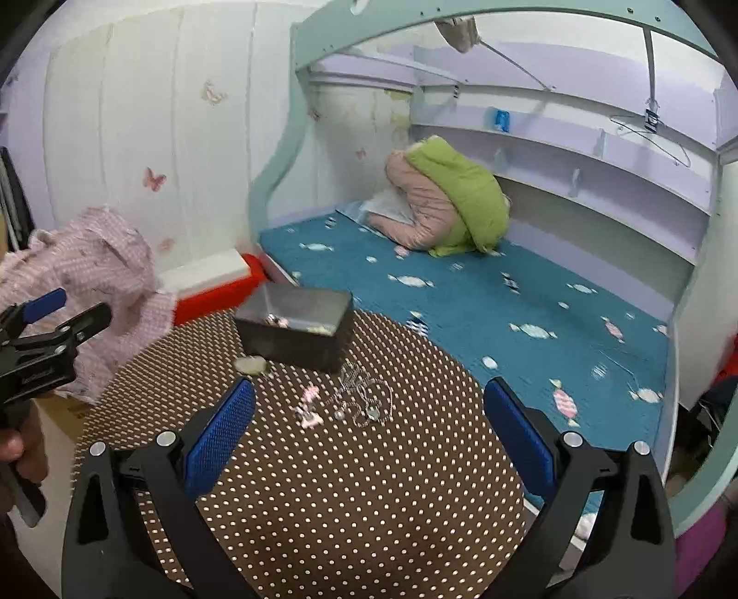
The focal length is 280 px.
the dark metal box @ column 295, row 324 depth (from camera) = 33.1 centimeters
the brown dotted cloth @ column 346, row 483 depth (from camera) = 23.6 centimeters
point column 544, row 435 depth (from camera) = 6.5 centimeters
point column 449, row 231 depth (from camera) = 124.0 centimeters
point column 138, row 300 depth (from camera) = 94.3 centimeters
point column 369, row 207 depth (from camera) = 147.6 centimeters
